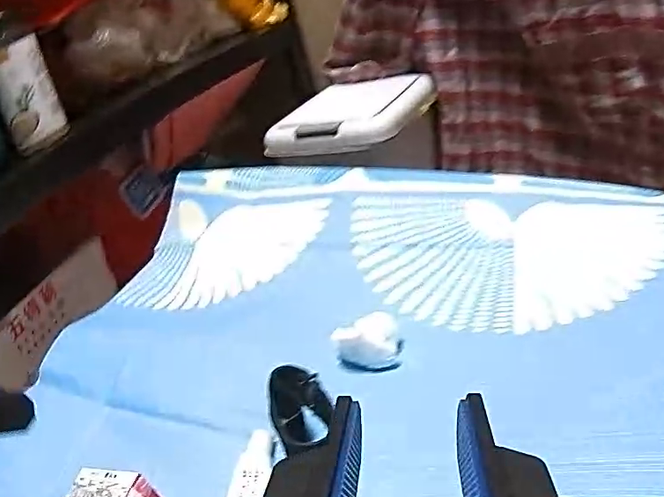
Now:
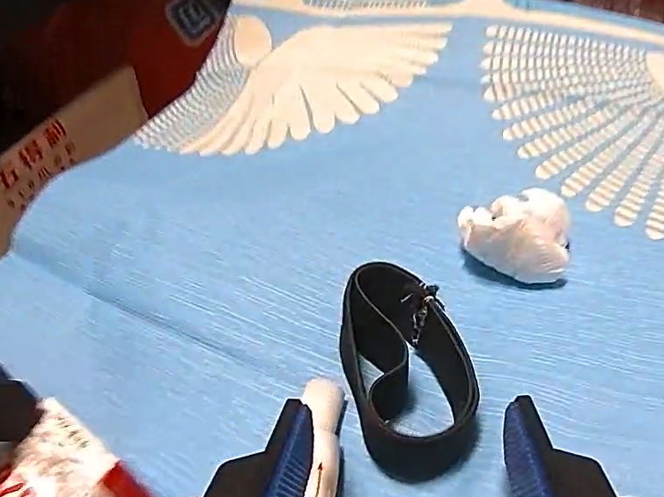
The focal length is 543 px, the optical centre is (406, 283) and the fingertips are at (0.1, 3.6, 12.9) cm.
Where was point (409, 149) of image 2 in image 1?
[302, 296]
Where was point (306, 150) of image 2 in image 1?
[238, 303]
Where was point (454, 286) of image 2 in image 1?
[333, 376]
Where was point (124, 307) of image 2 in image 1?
[133, 409]
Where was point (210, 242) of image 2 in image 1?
[182, 364]
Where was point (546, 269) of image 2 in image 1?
[385, 358]
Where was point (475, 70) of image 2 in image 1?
[347, 234]
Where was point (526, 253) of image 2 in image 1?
[371, 351]
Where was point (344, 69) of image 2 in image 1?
[259, 240]
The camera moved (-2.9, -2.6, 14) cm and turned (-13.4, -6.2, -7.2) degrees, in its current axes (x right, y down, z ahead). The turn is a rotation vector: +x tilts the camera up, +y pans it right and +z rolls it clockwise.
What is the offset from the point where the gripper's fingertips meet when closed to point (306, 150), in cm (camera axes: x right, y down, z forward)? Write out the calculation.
Same point in image 1: (238, 303)
Lens distortion: small
Corrected for the turn = (238, 303) rotated by (13.4, 6.2, 7.2) degrees = (304, 158)
Disparity in y = 158 - 150 = 8 px, too small to triangulate
Depth by eye ≈ 27.6 cm
Right of the camera ≈ -5.3 cm
Down from the camera ≈ -7.0 cm
Offset = (right, down, depth) - fingertips = (-5.3, -7.0, 27.6) - (0.1, 3.6, 12.9) = (-5.4, -10.6, 14.7) cm
Between the fingers? no
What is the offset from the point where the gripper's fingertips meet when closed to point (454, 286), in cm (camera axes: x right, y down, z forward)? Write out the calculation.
Same point in image 1: (333, 376)
Lens distortion: small
Corrected for the turn = (333, 376) rotated by (13.4, 6.2, 7.2) degrees = (390, 242)
Disparity in x = 390 - 454 = -64 px
Pixels from centre = 390 - 406 = -16 px
Depth = (focal length × move right - pixels from centre × move ahead) / disparity = (543 × (-2.9) - (-16) × 14) / (-64) = (-1574.7 - (-224)) / (-64) = -1350.7 / (-64) = 21.1 cm
Right of the camera = (x - centre x) × depth / focal length = (454 - 406) × 21.1 / 543 = 1.9 cm
Down from the camera = (y - centre y) × depth / focal length = (286 - 283) × 21.1 / 543 = 0.1 cm
Offset = (right, down, depth) - fingertips = (1.9, 0.1, 21.1) - (0.1, 3.6, 12.9) = (1.8, -3.5, 8.2) cm
Between the fingers? no
